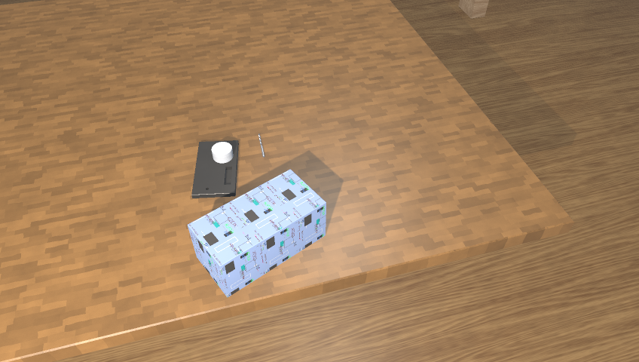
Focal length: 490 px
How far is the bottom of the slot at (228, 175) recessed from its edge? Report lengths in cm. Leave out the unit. 0.7
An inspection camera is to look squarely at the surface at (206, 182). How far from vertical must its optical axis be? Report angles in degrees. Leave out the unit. 0
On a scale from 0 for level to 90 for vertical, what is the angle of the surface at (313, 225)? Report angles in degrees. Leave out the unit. 90
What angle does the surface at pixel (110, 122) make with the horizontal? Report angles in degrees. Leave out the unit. 0
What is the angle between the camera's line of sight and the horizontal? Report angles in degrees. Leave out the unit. 46
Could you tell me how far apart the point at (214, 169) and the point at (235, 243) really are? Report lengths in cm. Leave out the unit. 22.7
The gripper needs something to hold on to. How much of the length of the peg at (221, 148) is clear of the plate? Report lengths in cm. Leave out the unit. 1.8
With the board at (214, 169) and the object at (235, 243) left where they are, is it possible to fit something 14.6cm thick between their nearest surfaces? No
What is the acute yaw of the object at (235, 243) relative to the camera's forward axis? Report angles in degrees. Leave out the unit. 51
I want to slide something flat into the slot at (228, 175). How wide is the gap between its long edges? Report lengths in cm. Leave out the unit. 1.1
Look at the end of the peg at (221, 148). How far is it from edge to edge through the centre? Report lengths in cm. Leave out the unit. 3.5
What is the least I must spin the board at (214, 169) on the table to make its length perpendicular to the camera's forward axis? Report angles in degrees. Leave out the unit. 86
